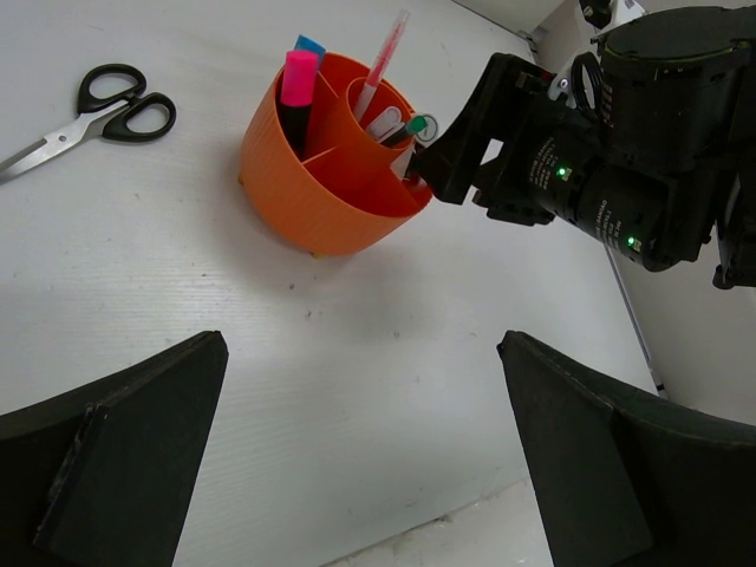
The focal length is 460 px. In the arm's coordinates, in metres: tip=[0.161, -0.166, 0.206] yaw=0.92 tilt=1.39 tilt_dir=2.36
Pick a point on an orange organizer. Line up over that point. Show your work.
Orange organizer: pixel (334, 201)
Where the gripper would land: (197, 430)
Gap right in the picture ≈ 0.043 m
Gap up in the picture ≈ 0.141 m
Picture right, in the arm's axes = (cos(yaw), sin(yaw)) = (cos(0.92), sin(0.92)) = (0.606, 0.796)
Picture up, in the arm's axes = (-sin(yaw), cos(yaw)) = (-0.796, 0.606)
Move = gap right * picture right + gap up * picture up = 0.043 * (0.606, 0.796) + 0.141 * (-0.796, 0.606) = (-0.086, 0.120) m
New position = tip + move = (0.161, -0.166) + (-0.086, 0.120) = (0.075, -0.046) m
Distance to move = sqrt((-0.086)^2 + 0.120^2) = 0.148 m
Lined up before moving (within 0.02 m)? 0.148 >= 0.02, so no
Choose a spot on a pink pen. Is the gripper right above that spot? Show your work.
Pink pen: pixel (373, 79)
Where the gripper would land: (197, 430)
Gap right in the picture ≈ 0.051 m
Gap up in the picture ≈ 0.229 m
Picture right, in the arm's axes = (cos(yaw), sin(yaw)) = (cos(0.92), sin(0.92)) = (0.606, 0.796)
Picture up, in the arm's axes = (-sin(yaw), cos(yaw)) = (-0.796, 0.606)
Move = gap right * picture right + gap up * picture up = 0.051 * (0.606, 0.796) + 0.229 * (-0.796, 0.606) = (-0.151, 0.179) m
New position = tip + move = (0.161, -0.166) + (-0.151, 0.179) = (0.010, 0.013) m
Distance to move = sqrt((-0.151)^2 + 0.179^2) = 0.234 m
Lined up (within 0.02 m)? 0.234 >= 0.02, so no
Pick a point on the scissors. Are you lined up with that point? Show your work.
Scissors: pixel (103, 117)
Where the gripper would land: (197, 430)
Gap right in the picture ≈ -0.105 m
Gap up in the picture ≈ 0.208 m
Picture right, in the arm's axes = (cos(yaw), sin(yaw)) = (cos(0.92), sin(0.92)) = (0.606, 0.796)
Picture up, in the arm's axes = (-sin(yaw), cos(yaw)) = (-0.796, 0.606)
Move = gap right * picture right + gap up * picture up = -0.105 * (0.606, 0.796) + 0.208 * (-0.796, 0.606) = (-0.229, 0.042) m
New position = tip + move = (0.161, -0.166) + (-0.229, 0.042) = (-0.068, -0.124) m
Distance to move = sqrt((-0.229)^2 + 0.042^2) = 0.233 m
Lined up (within 0.02 m)? 0.233 >= 0.02, so no
